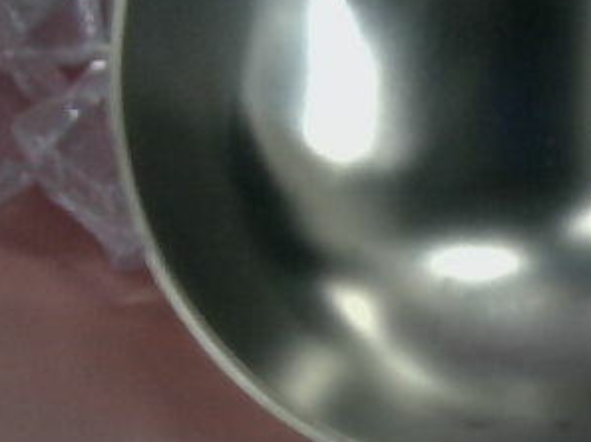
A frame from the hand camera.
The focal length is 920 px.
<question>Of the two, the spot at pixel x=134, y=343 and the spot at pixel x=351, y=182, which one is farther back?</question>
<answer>the spot at pixel x=134, y=343</answer>
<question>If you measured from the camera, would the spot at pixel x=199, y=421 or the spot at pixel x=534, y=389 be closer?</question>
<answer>the spot at pixel x=534, y=389</answer>
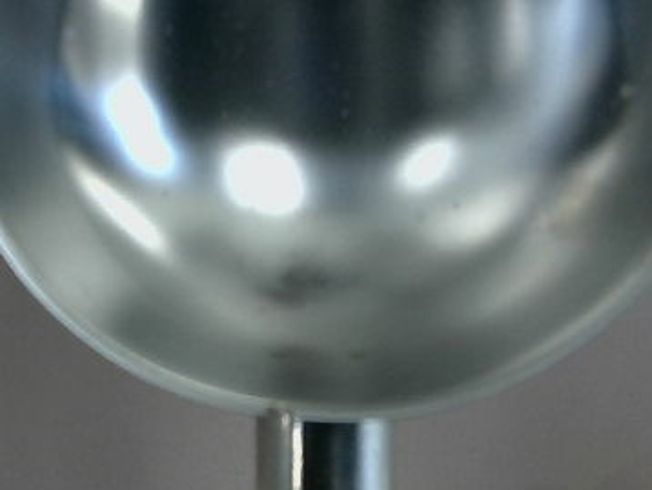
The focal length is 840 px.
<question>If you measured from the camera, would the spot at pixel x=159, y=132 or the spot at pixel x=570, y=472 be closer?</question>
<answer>the spot at pixel x=159, y=132</answer>
